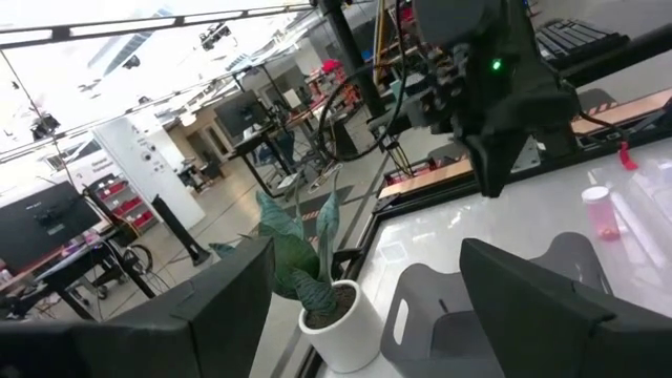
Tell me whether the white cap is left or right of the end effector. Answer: right
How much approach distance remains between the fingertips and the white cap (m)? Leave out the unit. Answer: 0.273
